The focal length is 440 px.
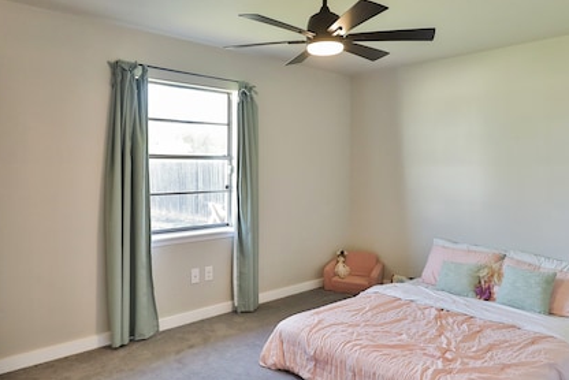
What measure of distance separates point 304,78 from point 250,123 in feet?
3.17

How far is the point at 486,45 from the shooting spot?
154 inches

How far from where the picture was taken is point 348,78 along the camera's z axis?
5.23 m

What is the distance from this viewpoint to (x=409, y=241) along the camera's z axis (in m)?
4.83

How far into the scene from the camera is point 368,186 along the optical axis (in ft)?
17.0

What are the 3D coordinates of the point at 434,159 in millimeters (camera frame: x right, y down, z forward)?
(1584, -332, 4573)

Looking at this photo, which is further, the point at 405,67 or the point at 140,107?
the point at 405,67

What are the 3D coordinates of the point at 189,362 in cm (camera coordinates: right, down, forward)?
(-67, 122, 323)

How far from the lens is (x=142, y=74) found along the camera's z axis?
138 inches

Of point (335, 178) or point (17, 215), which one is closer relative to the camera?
point (17, 215)

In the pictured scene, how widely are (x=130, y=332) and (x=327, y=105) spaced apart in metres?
3.08

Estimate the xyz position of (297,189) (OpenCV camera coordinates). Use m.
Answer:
(0.15, -0.02, 4.82)

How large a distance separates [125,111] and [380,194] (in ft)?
9.77

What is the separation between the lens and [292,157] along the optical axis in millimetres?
4736

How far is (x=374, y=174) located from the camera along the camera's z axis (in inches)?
202

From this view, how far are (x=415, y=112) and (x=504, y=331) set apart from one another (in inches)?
97.4

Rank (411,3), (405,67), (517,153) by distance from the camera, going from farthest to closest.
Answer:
(405,67) → (517,153) → (411,3)

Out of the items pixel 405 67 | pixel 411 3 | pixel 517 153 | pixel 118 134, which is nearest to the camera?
pixel 411 3

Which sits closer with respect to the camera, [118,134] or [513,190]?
[118,134]

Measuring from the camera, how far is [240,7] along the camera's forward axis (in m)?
2.95

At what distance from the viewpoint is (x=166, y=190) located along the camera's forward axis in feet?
12.8

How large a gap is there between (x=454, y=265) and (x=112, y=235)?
2866mm

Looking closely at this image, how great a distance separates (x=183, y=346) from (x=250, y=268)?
1.00 metres
